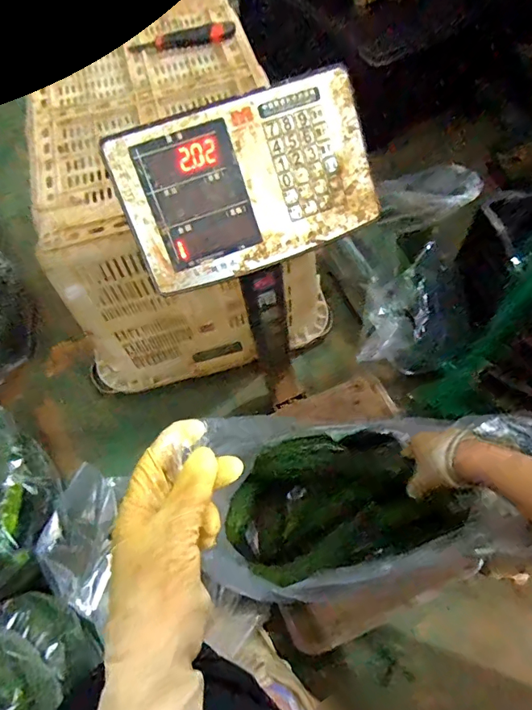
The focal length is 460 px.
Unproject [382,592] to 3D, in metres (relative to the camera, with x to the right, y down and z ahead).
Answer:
(0.162, 0.330, 0.634)

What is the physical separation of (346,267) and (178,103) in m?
0.427

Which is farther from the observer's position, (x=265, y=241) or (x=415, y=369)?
(x=415, y=369)

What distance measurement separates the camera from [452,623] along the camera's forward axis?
0.696m

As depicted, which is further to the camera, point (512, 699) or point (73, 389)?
point (73, 389)

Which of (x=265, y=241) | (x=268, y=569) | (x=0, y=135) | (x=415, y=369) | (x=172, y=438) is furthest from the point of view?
(x=0, y=135)

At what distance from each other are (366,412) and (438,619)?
32.7 cm

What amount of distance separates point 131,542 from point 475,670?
658 millimetres

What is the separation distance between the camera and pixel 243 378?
904mm

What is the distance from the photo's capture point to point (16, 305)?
918mm

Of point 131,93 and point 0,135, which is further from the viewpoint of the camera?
point 0,135

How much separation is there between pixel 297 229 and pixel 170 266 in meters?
0.132

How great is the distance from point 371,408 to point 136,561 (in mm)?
551

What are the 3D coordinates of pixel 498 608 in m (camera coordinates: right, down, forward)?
(0.359, 0.391, 0.703)

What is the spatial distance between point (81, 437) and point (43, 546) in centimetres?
22.3

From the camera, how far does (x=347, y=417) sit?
763mm

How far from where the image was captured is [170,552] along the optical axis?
0.267 metres

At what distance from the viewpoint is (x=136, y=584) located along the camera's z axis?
26.2cm

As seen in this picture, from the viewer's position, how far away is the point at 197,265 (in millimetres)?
453

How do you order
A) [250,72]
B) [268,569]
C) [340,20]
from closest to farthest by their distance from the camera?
1. [268,569]
2. [250,72]
3. [340,20]

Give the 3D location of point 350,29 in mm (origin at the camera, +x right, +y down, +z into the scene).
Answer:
(206, -795, 1115)

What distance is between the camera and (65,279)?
2.099ft

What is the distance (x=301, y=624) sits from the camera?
0.631 m
